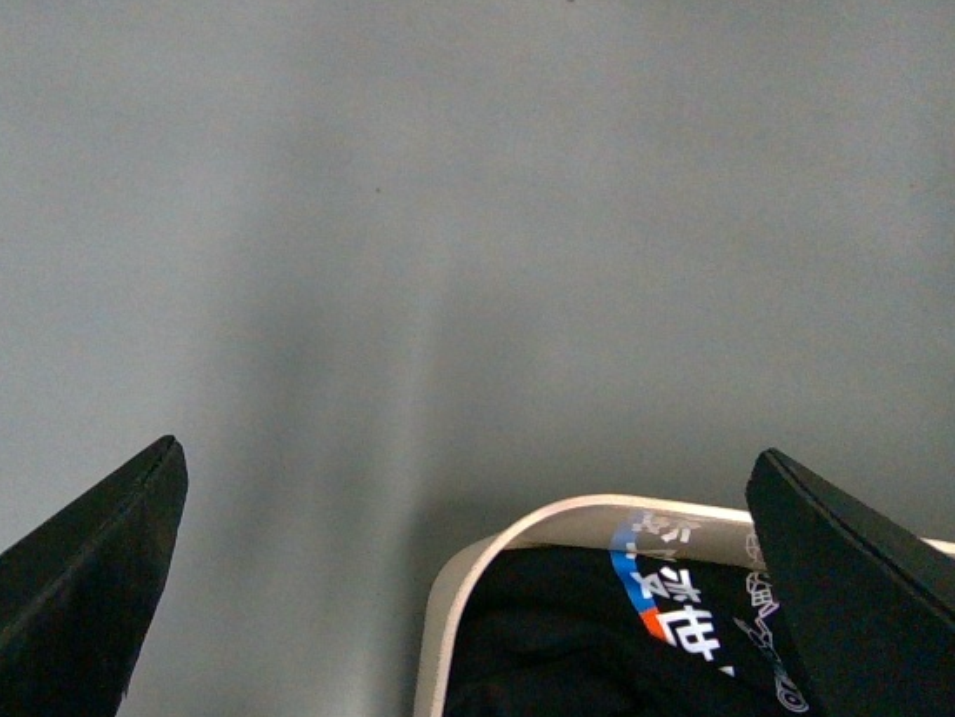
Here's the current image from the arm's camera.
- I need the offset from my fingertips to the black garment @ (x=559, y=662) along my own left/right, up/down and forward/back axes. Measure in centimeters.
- right 6.8 centimetres, down 23.7 centimetres, forward 13.2 centimetres
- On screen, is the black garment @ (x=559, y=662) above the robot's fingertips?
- no
